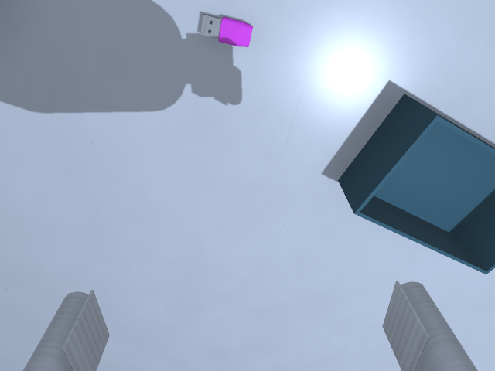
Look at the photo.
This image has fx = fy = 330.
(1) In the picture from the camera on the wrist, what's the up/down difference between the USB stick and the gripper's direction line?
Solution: 7.1 cm up
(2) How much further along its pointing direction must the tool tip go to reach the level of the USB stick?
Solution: 15.2 cm
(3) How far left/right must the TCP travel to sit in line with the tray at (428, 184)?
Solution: 15.3 cm right
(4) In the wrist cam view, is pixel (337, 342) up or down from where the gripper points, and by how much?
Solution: 26.4 cm down
